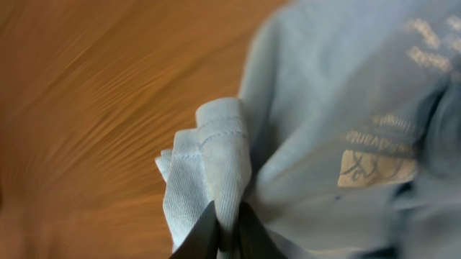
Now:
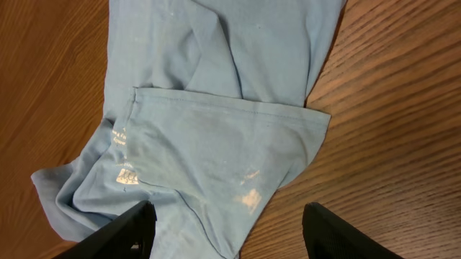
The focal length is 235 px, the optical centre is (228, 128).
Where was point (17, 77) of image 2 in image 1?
[68, 23]
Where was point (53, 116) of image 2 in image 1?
[101, 73]
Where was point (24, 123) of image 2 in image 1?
[65, 75]
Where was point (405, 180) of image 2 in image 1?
out of view
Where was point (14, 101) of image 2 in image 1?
[59, 49]
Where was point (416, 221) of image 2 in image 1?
out of view
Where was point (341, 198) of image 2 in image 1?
out of view
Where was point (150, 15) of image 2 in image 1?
out of view
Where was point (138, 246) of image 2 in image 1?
on the gripper
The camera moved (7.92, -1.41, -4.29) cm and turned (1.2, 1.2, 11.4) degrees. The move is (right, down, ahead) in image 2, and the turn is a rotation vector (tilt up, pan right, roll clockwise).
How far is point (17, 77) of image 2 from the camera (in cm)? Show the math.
In image 1: (68, 23)
Lens distortion: small
Without the rotation = (68, 23) rotated by (-1.2, -1.2, -11.4) degrees = (45, 62)
Parallax in x = 45 − 17 = 28 px
Pixels from centre = 45 − 228 = -183 px
Depth = (focal length × move right − pixels from centre × move ahead) / parallax = (235 × 7.92 − (-183) × (-4.29)) / 28 = (1861.2 − 785.07) / 28 = 1076.13 / 28 = 38.4 cm
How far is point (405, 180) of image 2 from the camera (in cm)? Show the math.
In image 1: out of view, so can't triangulate
Estimated depth ≈ 17.3 cm
